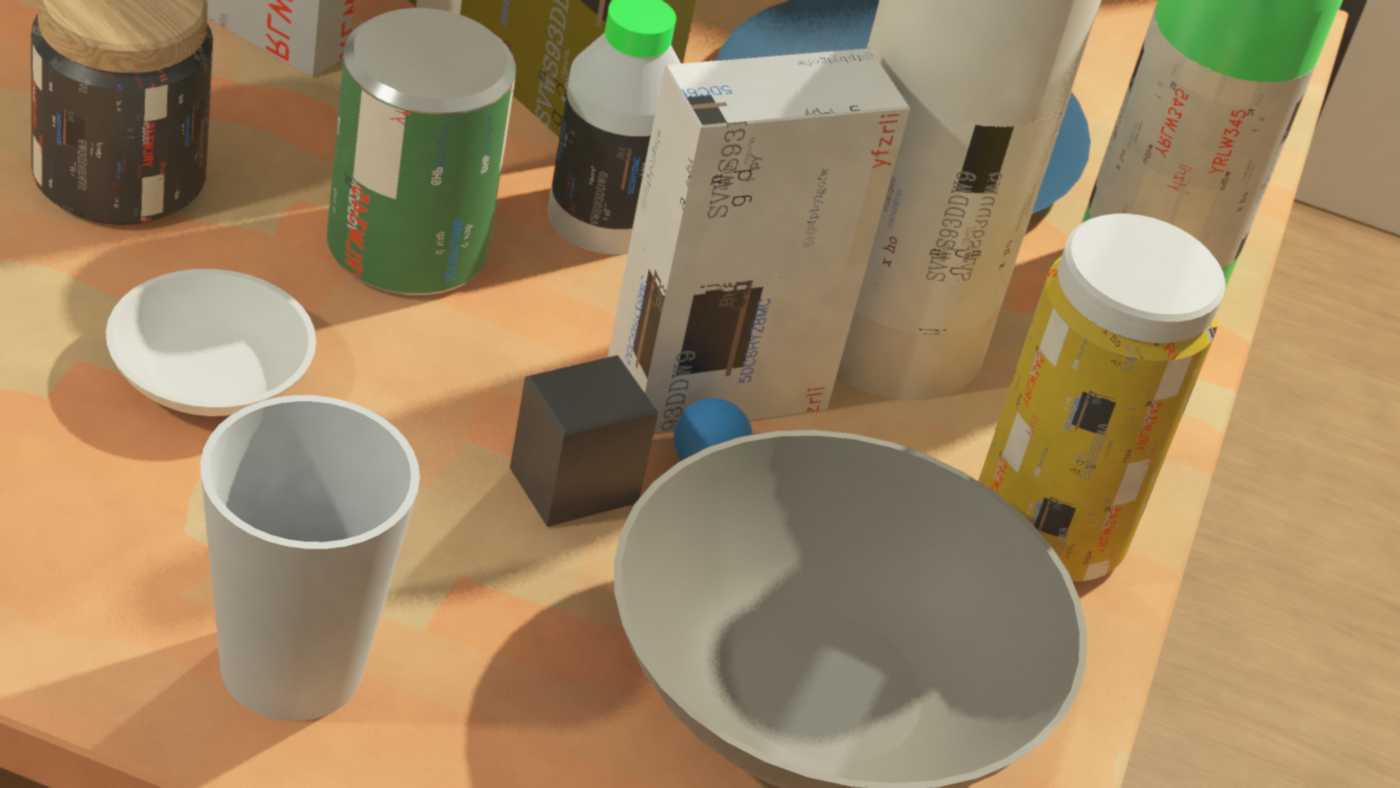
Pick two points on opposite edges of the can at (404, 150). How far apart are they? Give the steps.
Actual size ≈ 7.3 cm
Opposite edges: (335, 144), (502, 159)
Size in pixels = sqrt((502 - 335)^2 + (159 - 144)^2) = 168 px
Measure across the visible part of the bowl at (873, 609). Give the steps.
Actual size ≈ 18.2 cm
Opposite edges: (619, 609), (1081, 609)
Size in pixels = 1081 - 619 = 462 px
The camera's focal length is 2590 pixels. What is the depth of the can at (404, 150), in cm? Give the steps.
Depth = focal length * actual size / size in pixels = 2590 * 7.3 / 168 = 112.5 cm
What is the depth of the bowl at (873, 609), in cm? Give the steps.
Depth = focal length * actual size / size in pixels = 2590 * 18.2 / 462 = 102.0 cm
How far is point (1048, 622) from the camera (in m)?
1.021
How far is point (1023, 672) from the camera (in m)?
1.017
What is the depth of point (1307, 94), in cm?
140.8
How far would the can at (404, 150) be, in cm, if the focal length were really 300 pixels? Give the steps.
Depth = focal length * actual size / size in pixels = 300 * 7.3 / 168 = 13.0 cm
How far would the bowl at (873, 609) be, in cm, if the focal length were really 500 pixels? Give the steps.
Depth = focal length * actual size / size in pixels = 500 * 18.2 / 462 = 19.7 cm
